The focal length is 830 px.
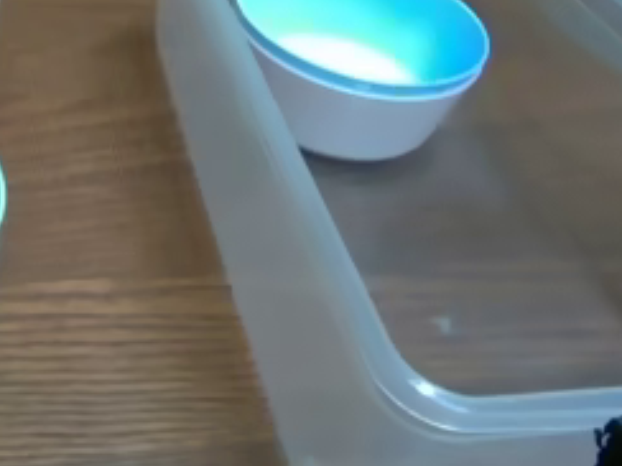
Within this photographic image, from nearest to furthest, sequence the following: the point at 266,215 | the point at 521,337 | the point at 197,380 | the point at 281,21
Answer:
1. the point at 266,215
2. the point at 197,380
3. the point at 521,337
4. the point at 281,21

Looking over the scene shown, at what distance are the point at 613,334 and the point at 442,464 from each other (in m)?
0.176

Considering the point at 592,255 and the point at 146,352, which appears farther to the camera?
the point at 592,255

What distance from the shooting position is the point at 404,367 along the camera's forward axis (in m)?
0.194

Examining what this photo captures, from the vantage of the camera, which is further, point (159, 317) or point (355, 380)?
point (159, 317)

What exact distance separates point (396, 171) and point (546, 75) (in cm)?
8.4

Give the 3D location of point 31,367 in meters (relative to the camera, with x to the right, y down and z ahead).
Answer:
(-0.094, 0.046, 0.275)

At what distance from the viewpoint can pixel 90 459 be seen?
0.847 ft

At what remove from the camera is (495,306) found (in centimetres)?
35.3

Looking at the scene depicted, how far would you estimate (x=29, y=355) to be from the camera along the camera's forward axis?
279 mm

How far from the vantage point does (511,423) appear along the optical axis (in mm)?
190

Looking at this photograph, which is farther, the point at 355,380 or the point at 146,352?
the point at 146,352

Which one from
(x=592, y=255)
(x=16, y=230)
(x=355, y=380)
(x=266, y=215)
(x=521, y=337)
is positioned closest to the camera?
(x=355, y=380)

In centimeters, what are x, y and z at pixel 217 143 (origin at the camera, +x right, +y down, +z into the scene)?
(-3.6, -3.5, 31.8)

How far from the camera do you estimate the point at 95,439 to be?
0.263 metres

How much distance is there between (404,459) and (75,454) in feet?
0.361

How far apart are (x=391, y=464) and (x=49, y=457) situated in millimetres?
110

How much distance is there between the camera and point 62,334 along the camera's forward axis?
0.288 m

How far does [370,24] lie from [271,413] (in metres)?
0.233

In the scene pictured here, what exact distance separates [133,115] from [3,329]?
13.9 cm

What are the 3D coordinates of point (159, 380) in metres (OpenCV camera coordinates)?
(-0.053, 0.050, 0.285)

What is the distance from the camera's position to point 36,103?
0.375 metres

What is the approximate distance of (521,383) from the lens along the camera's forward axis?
1.071 feet
